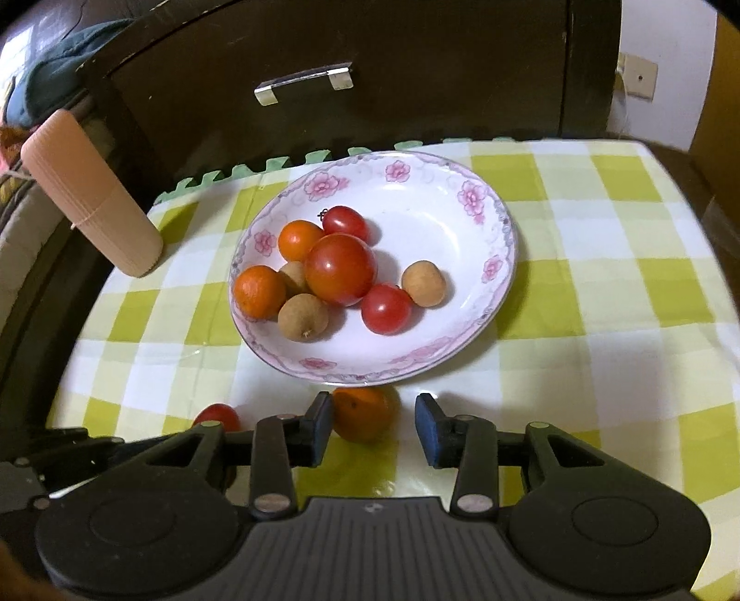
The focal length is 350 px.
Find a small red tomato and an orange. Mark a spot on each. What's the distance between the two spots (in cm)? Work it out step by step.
Small red tomato: at (386, 307), depth ≈ 18.7 cm
Orange: at (260, 293), depth ≈ 19.1 cm
Offset across the image ≈ 7.3 cm
Depth offset = 19.1 − 18.7 = 0.4 cm
Straight-line distance = √(offset across the image² + depth offset²) = √(7.3² + 0.4²) = 7.3 cm
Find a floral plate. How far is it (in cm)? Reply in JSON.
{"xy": [428, 207], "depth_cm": 24.0}
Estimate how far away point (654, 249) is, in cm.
18.8
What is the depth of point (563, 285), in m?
0.198
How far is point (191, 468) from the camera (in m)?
0.064
